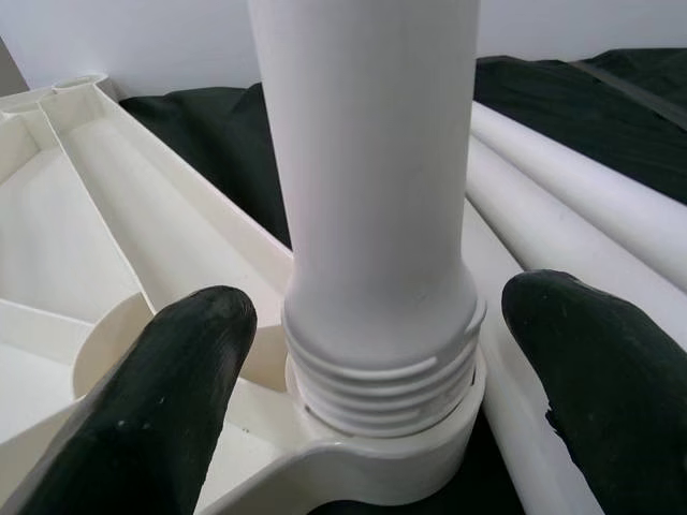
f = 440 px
| nearer of the corner socket at column 354, row 467 and the spot at column 394, row 318 | the spot at column 394, row 318 |
| measured distance the spot at column 563, row 334 to the corner socket at column 354, row 467 | 5 centimetres |
| depth of the spot at column 350, row 244 | 7 centimetres |
| the spot at column 198, row 385 distance from the spot at column 320, row 473 | 5 centimetres |
| the spot at column 578, row 74 camera depth | 38 centimetres |
| shallower of the spot at column 320, row 473 and the spot at column 563, row 334 | the spot at column 563, row 334 |
